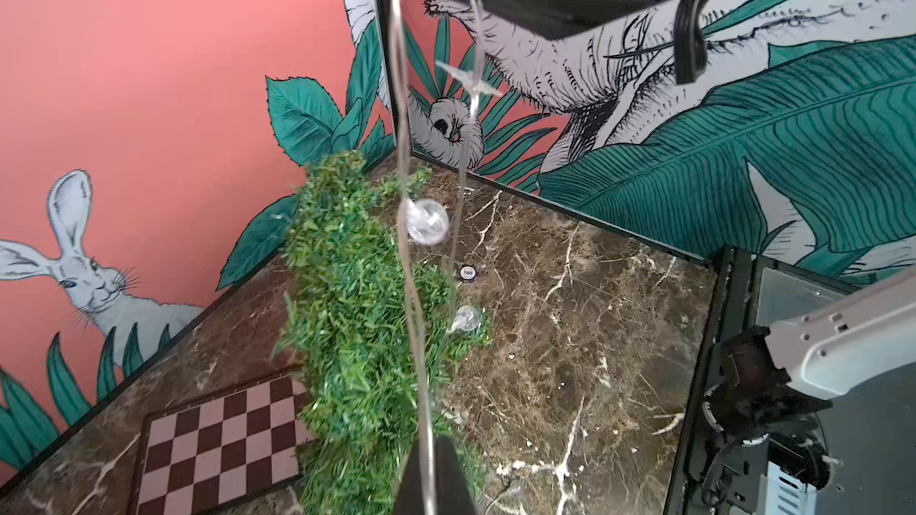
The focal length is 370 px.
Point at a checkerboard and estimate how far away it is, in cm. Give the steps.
Pixel: (218, 443)
Endpoints: (194, 400), (229, 504)
Apparent span = √((229 - 194)² + (504 - 400)²) = 110 px
True span ≈ 14.7 cm
Distance from the camera = focal length · true span / apparent span = 370 · 14.7 / 110 = 49.4 cm
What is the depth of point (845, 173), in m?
0.514
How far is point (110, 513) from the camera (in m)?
0.470
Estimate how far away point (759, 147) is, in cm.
55.1
